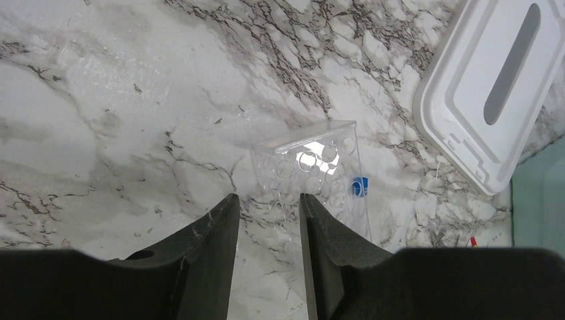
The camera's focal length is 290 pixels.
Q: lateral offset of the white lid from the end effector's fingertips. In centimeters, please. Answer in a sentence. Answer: Lining my fingers up with the white lid takes a sideways move of 23.8 centimeters to the right.
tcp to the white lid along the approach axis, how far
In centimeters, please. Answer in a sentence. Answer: Counting only the direction the gripper points, the white lid is ahead of the jaw tips by 19.5 centimeters.
